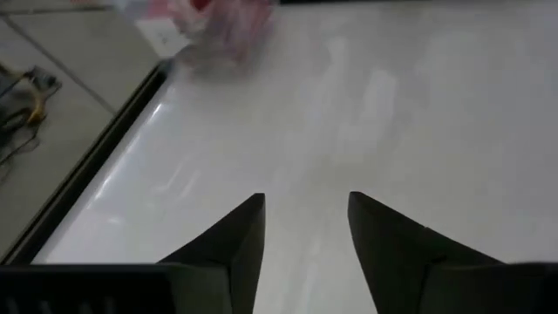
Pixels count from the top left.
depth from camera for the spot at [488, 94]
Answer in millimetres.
315 mm
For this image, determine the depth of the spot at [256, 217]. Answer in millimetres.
86 mm
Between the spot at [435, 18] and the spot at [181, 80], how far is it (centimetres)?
39.8 cm
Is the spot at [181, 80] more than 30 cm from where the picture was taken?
Yes
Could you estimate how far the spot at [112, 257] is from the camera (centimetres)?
29.5 cm
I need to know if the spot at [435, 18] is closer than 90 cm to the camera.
Yes
